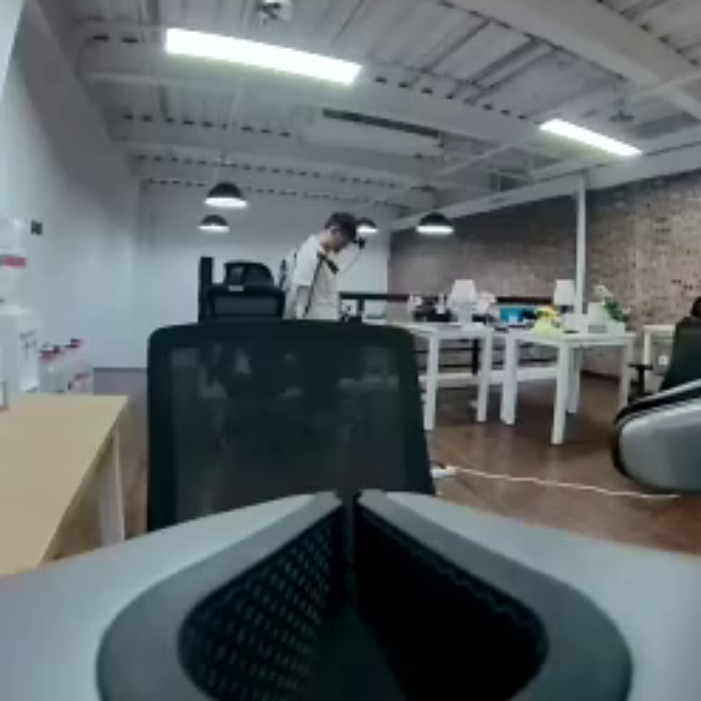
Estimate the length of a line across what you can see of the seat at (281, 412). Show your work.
Physical size ≈ 47.5 cm
Edge pixels: (148, 429), (420, 395)
Apparent size = √((420 - 148)² + (429 - 395)²) = 274 px
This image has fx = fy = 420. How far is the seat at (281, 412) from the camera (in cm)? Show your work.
Depth = focal length · physical size / apparent size = 420 · 47.5 / 274 = 72.8 cm
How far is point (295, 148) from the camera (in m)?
4.801
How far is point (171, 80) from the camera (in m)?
3.071
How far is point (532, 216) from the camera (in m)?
5.194
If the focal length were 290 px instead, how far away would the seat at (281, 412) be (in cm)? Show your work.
Depth = focal length · physical size / apparent size = 290 · 47.5 / 274 = 50.3 cm
